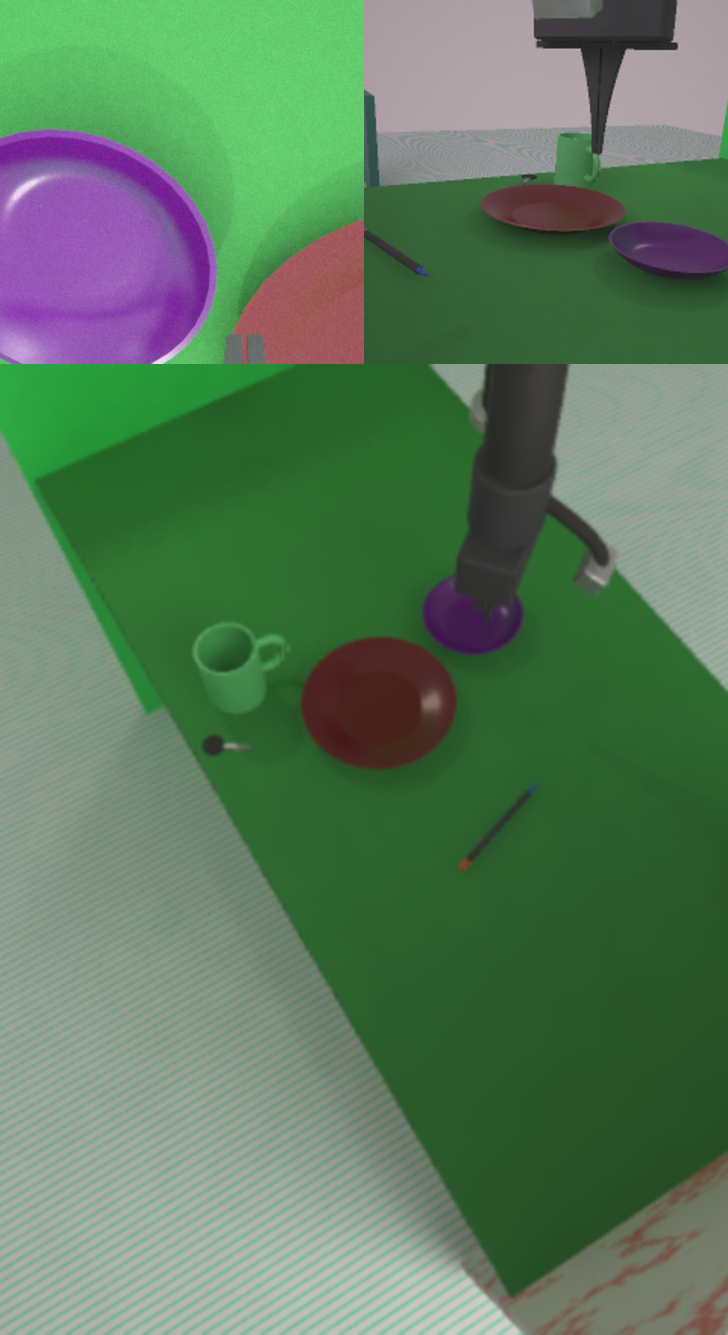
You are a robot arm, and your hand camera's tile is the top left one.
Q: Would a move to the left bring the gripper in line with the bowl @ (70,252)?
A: Yes.
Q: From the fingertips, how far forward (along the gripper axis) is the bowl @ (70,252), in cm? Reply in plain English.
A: About 11.1 centimeters.
